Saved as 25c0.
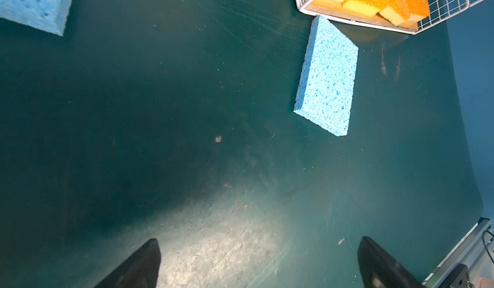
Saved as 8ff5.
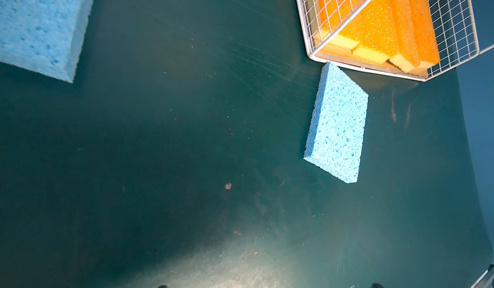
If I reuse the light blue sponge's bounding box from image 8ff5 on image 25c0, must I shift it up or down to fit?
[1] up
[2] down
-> [1]
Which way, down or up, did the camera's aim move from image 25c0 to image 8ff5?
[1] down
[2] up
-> [2]
